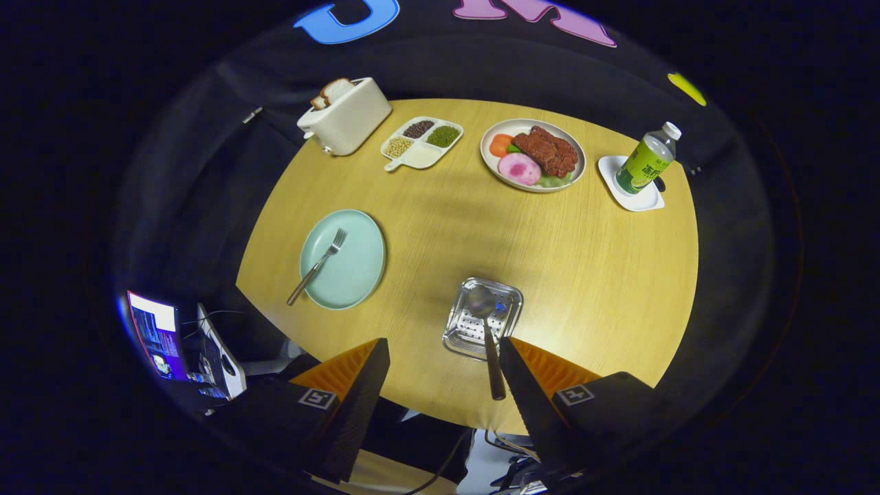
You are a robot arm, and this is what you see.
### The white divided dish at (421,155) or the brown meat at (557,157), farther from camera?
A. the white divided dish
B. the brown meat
A.

